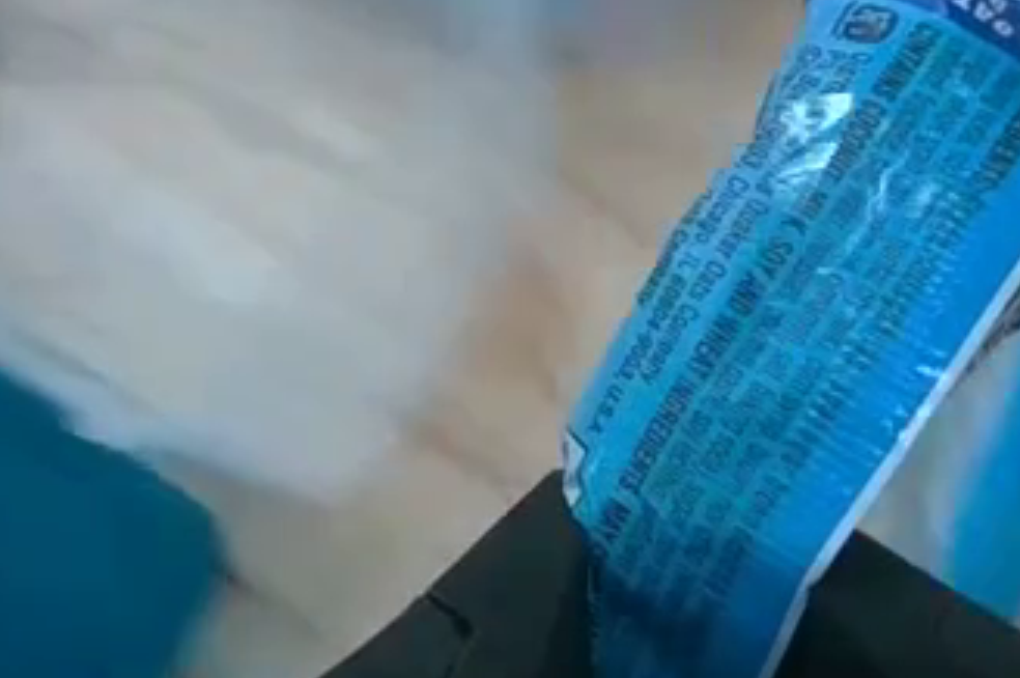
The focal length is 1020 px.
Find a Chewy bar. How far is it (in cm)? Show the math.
Location: (872, 225)
Opposite edges: (635, 311), (900, 455)
Span in the image = sqrt((900 - 635)^2 + (455 - 311)^2) = 302 px
Actual span ≈ 2.7 cm
Depth = focal length * actual span / span in the image = 1020 * 2.7 / 302 = 9.1 cm
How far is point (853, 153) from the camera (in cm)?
8.8
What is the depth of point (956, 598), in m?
0.075
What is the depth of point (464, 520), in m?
0.242
